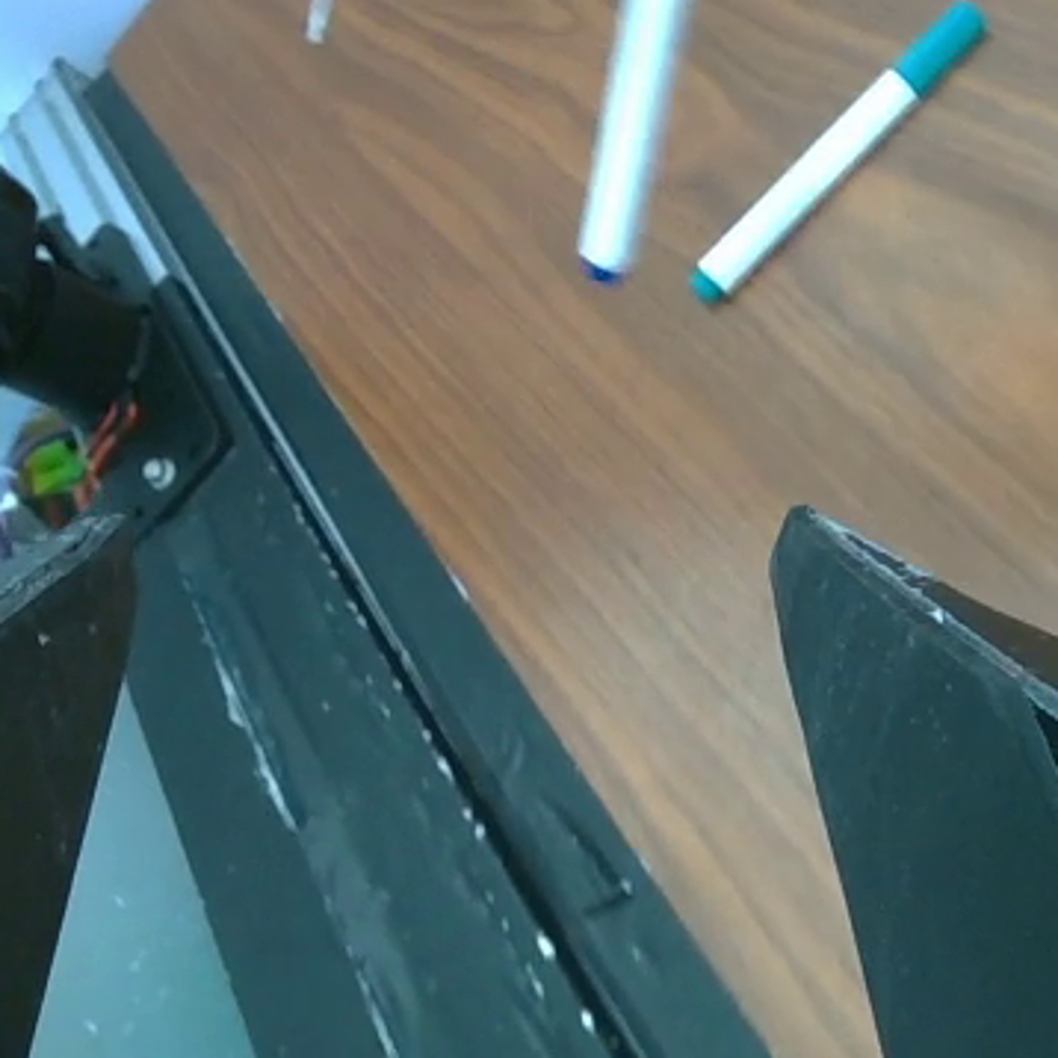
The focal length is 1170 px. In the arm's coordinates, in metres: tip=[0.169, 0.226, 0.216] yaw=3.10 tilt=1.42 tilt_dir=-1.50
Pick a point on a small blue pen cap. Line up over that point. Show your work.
Small blue pen cap: at (958, 33)
Where the gripper would land: (941, 776)
Gap right in the image ≈ 0.052 m
Gap up in the image ≈ 0.217 m
Image right, in the arm's axes = (cos(yaw), sin(yaw)) = (cos(3.10), sin(3.10)) = (-0.999, 0.042)
Image up, in the arm's axes = (-sin(yaw), cos(yaw)) = (-0.042, -0.999)
Move = gap right × image right + gap up × image up = 0.052 × (-0.999, 0.042) + 0.217 × (-0.042, -0.999) = (-0.061, -0.215) m
Goal = tip + move = (0.169, 0.226) + (-0.061, -0.215) = (0.108, 0.011) m
Length of the move = √((-0.061)² + (-0.215)²) = 0.223 m
Lined up already (within 0.02 m)? 0.223 ≥ 0.02, so no
